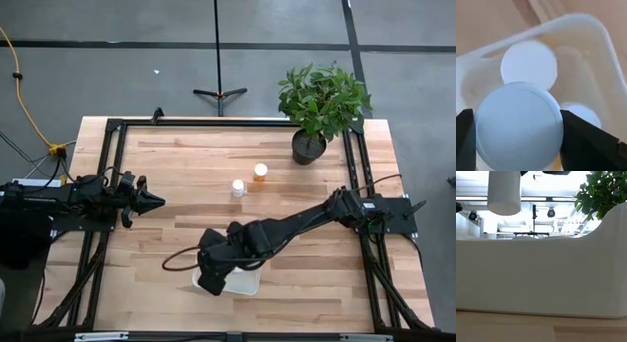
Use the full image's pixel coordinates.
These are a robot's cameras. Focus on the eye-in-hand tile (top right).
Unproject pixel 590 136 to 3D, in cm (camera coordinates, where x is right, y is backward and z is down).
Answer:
(1.4, -8.3, 1.6)

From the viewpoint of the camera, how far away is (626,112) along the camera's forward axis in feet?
0.89

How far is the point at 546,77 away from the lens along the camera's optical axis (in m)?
0.21

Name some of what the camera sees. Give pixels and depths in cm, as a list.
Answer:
- pill bottle (518, 127): 9.5 cm

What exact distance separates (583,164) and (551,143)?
0.055ft

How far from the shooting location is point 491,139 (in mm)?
93

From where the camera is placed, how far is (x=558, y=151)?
96 millimetres

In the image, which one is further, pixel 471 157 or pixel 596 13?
pixel 596 13

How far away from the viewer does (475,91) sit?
0.28 meters

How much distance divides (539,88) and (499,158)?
30 mm

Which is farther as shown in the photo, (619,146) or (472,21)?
(472,21)

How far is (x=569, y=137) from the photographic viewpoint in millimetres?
91

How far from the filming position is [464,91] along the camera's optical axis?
27.6cm

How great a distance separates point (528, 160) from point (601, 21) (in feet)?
0.70

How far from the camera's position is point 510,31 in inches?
10.97

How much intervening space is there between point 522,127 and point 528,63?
11.7 cm

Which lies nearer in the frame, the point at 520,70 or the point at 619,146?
the point at 619,146

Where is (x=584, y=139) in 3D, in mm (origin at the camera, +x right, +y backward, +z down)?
(13, -81, 16)
